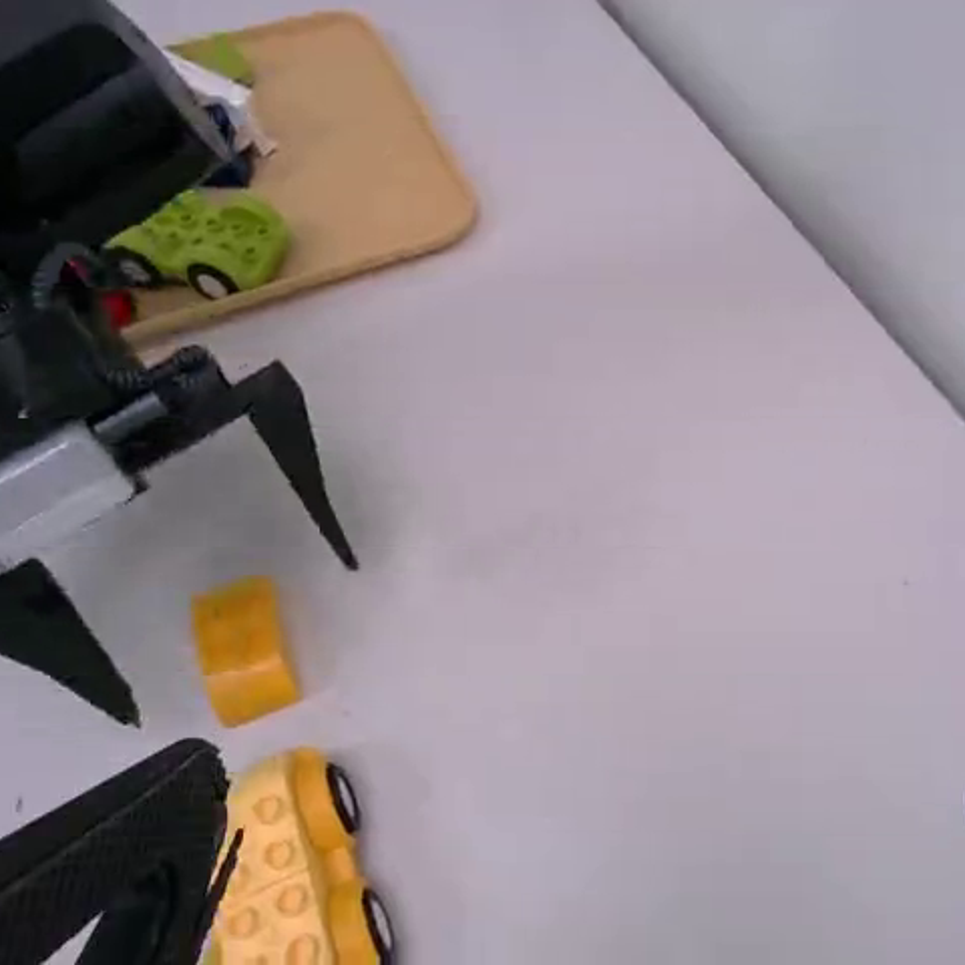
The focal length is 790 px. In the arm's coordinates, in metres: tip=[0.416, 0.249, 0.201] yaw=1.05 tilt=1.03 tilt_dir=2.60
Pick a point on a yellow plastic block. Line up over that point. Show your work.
Yellow plastic block: at (242, 652)
Spot straight below the gripper: (589, 927)
Error right in the image ≈ -0.143 m
Error up in the image ≈ 0.099 m
Image right, in the arm's axes = (cos(yaw), sin(yaw)) = (cos(1.05), sin(1.05)) = (0.498, 0.867)
Image up, in the arm's axes = (-sin(yaw), cos(yaw)) = (-0.867, 0.498)
Move = error right × image right + error up × image up = -0.143 × (0.498, 0.867) + 0.099 × (-0.867, 0.498) = (-0.157, -0.075) m
Goal = tip + move = (0.416, 0.249) + (-0.157, -0.075) = (0.259, 0.174) m
Distance to move = √((-0.157)² + (-0.075)²) = 0.174 m
Lined up before moving (within 0.02 m)? 0.174 ≥ 0.02, so no
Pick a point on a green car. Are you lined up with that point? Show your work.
Green car: at (206, 242)
Spot straight below the gripper: (589, 927)
Error right in the image ≈ -0.215 m
Error up in the image ≈ 0.336 m
Image right, in the arm's axes = (cos(yaw), sin(yaw)) = (cos(1.05), sin(1.05)) = (0.498, 0.867)
Image up, in the arm's axes = (-sin(yaw), cos(yaw)) = (-0.867, 0.498)
Move = error right × image right + error up × image up = -0.215 × (0.498, 0.867) + 0.336 × (-0.867, 0.498) = (-0.398, -0.019) m
Goal = tip + move = (0.416, 0.249) + (-0.398, -0.019) = (0.018, 0.230) m
Distance to move = √((-0.398)² + (-0.019)²) = 0.398 m
Lined up (within 0.02 m)? 0.398 ≥ 0.02, so no
